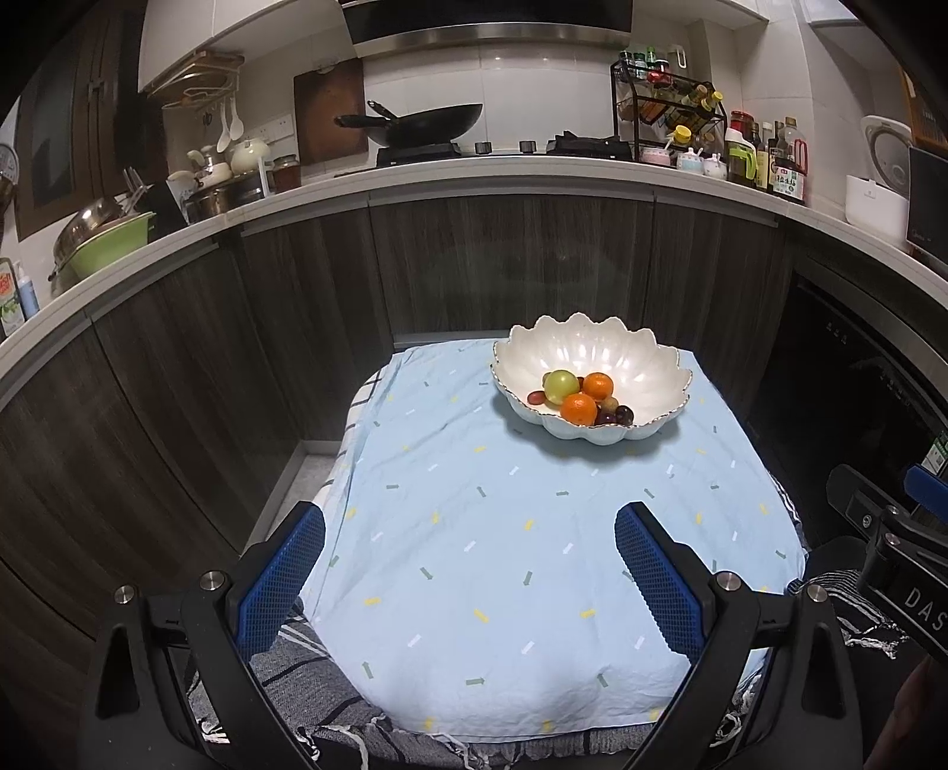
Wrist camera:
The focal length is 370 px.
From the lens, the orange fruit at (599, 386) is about 486 mm away.
